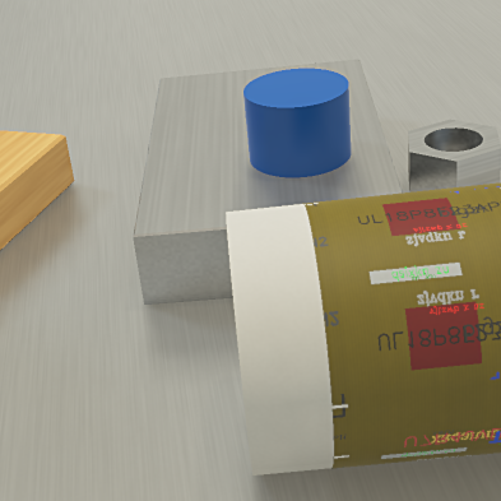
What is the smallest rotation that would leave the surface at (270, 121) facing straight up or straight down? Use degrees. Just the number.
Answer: 90
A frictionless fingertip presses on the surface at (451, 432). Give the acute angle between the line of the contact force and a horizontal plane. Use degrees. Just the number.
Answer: 14
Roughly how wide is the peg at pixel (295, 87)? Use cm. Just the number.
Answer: 2.8
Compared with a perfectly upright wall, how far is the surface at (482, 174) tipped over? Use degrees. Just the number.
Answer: 0
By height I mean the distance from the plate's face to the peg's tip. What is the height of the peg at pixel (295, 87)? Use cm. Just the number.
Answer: 2.0
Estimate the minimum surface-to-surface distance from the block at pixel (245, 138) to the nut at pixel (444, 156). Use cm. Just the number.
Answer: 0.7
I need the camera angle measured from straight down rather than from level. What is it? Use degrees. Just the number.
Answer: 60
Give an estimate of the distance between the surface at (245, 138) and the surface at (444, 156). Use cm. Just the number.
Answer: 5.7
